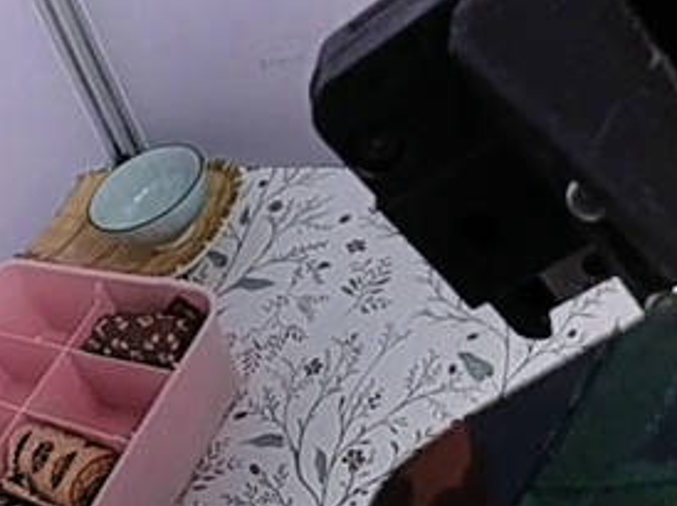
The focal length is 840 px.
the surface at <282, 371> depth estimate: 0.62 m
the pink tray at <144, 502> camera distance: 0.51 m
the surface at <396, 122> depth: 0.11 m
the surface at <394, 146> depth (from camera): 0.11 m
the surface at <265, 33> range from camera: 0.78 m
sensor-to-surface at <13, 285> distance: 0.67 m
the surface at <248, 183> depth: 0.80 m
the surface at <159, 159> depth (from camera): 0.76 m
